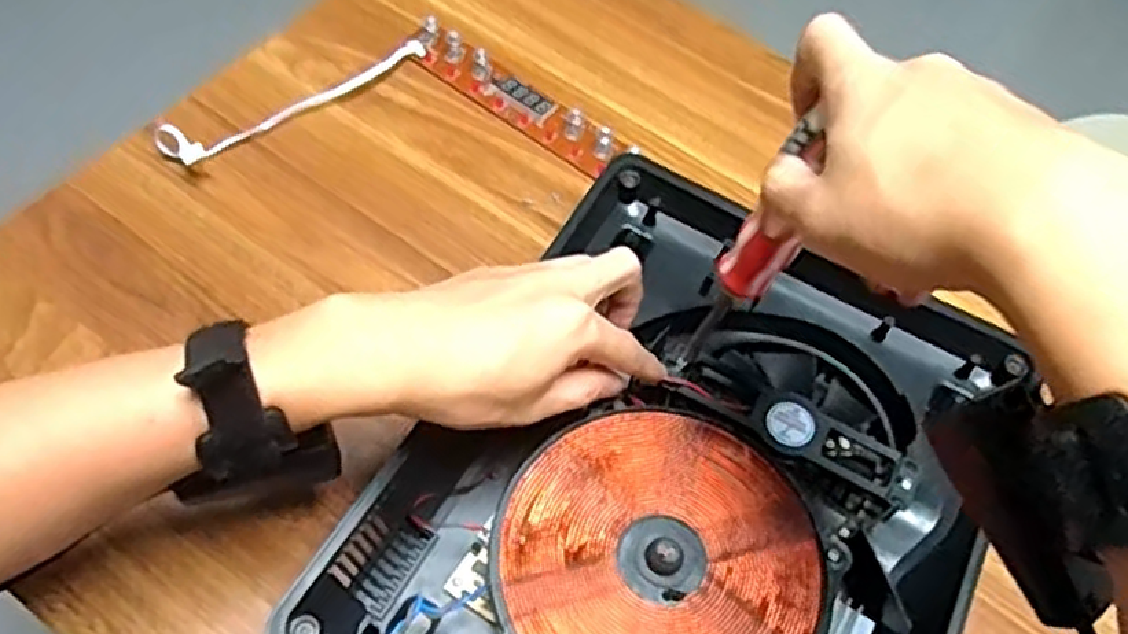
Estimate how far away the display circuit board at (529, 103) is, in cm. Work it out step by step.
Edge pixels: (416, 34), (611, 160)
Actual span ≈ 16.2 cm
Span in the image = sqrt((611 - 416)^2 + (160 - 34)^2) = 232 px
Focal length ≈ 910 px
Distance from the camera = focal length * actual span / span in the image = 910 * 16.2 / 232 = 63.5 cm
